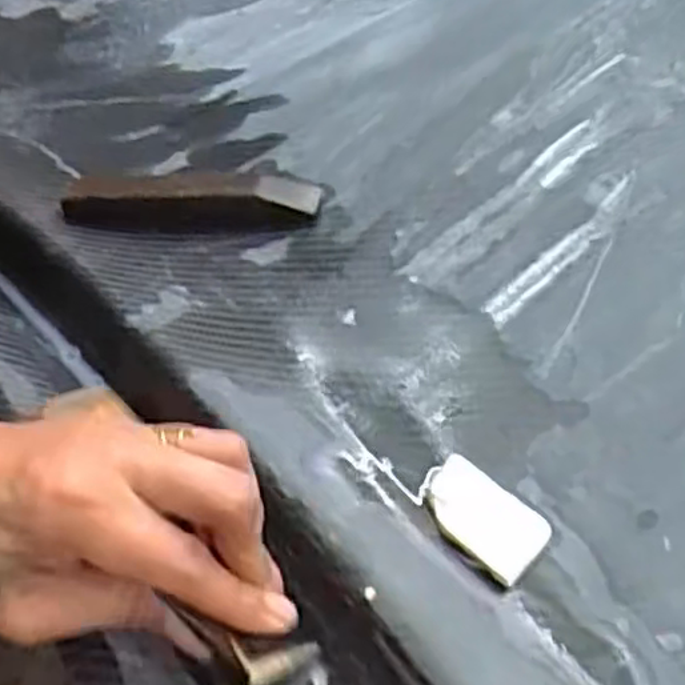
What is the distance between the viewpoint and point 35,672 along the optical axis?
2.006 feet

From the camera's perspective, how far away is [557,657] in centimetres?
28.6

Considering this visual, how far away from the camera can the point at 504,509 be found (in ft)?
1.029

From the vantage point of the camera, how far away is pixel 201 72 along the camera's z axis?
545 millimetres

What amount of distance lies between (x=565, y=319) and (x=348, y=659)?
0.541ft

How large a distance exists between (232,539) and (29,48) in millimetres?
454

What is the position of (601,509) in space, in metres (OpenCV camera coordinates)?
(0.096, 0.061, 0.317)

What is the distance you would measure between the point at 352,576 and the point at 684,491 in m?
0.125

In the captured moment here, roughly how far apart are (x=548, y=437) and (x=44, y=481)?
0.190 metres

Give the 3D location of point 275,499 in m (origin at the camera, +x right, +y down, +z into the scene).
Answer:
(-0.026, 0.060, 0.323)

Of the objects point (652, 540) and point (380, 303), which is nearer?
point (652, 540)

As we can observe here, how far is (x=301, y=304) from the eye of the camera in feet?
1.303

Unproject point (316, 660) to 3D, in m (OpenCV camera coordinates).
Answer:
(-0.010, 0.117, 0.315)

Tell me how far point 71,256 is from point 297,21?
0.258 meters

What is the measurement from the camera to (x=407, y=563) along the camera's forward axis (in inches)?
12.04

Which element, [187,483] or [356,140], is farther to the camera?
[356,140]

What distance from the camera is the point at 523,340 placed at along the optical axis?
36.3cm

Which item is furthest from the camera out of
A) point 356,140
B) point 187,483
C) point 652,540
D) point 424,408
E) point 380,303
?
point 356,140

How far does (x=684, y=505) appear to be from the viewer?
31.1 cm

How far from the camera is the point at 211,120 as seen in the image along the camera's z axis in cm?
49.4

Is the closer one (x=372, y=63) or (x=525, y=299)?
(x=525, y=299)

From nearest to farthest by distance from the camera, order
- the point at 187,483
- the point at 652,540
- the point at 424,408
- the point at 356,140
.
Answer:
1. the point at 187,483
2. the point at 652,540
3. the point at 424,408
4. the point at 356,140

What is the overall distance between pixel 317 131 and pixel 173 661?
28.7cm
